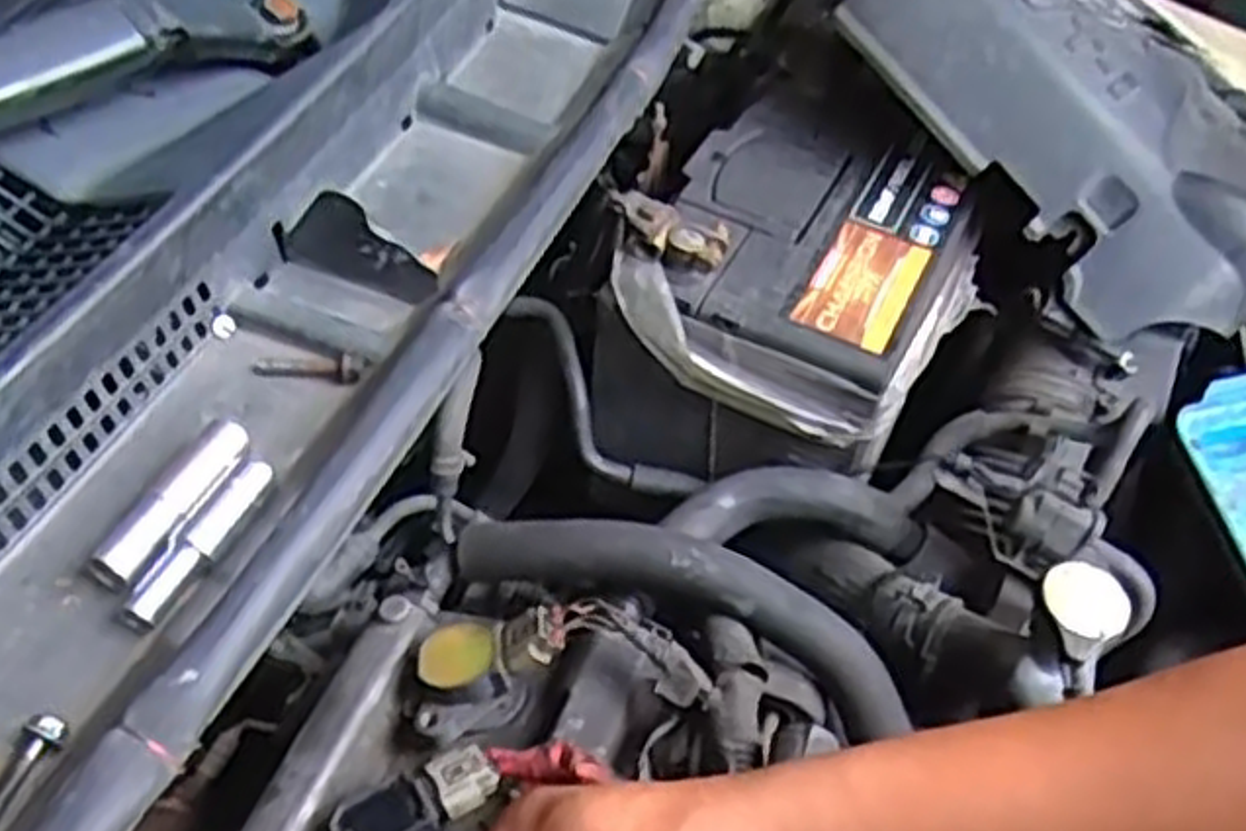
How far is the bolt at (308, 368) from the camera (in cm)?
44.1
